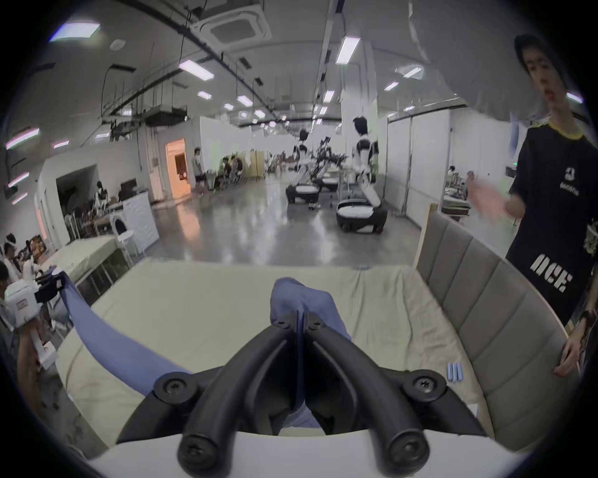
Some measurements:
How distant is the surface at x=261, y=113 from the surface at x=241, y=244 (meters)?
That's roughly 7.051 meters.
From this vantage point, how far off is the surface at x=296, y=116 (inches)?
The camera is 265.6 inches from the surface at x=296, y=116.
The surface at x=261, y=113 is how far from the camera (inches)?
254.8 inches or so.
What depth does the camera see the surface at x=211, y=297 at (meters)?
0.768 meters.
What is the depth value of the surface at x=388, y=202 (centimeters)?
Roughly 358.4 centimeters from the viewpoint.
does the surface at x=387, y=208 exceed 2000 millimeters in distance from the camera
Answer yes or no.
yes
